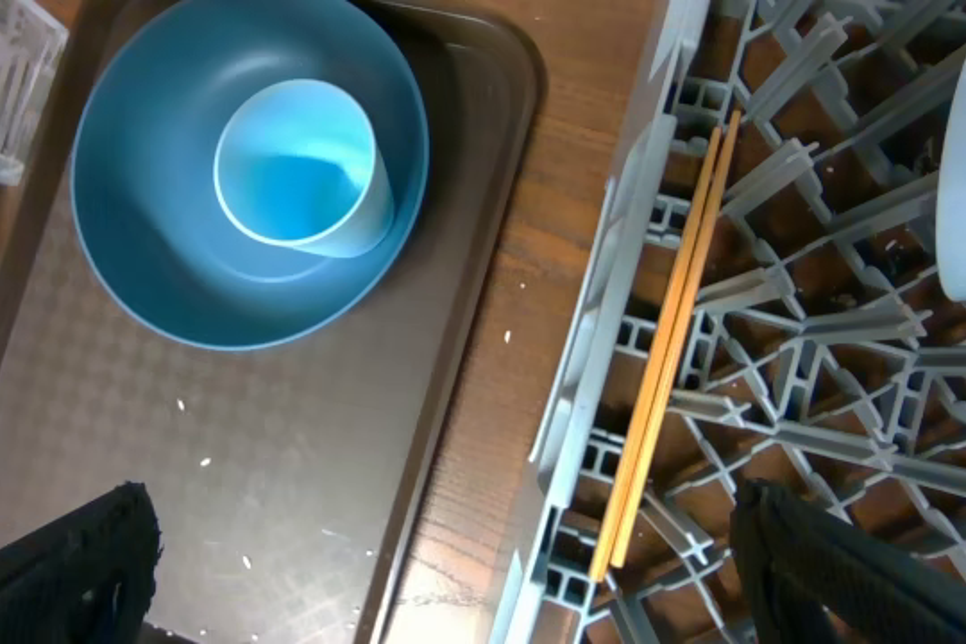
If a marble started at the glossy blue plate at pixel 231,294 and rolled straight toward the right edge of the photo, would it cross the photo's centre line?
yes

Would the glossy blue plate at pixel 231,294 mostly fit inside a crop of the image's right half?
no

